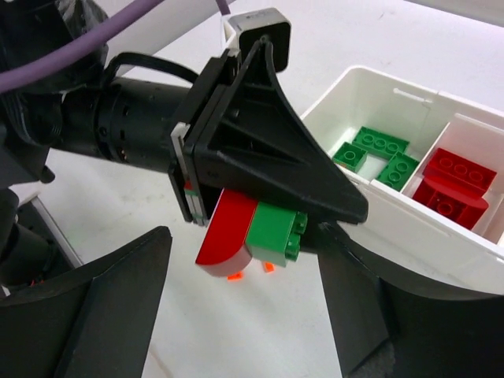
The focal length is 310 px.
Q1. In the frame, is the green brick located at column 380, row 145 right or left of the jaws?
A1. Right

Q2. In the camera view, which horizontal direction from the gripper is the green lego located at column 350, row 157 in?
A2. Right

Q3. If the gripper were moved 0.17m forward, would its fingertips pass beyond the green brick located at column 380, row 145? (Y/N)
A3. N

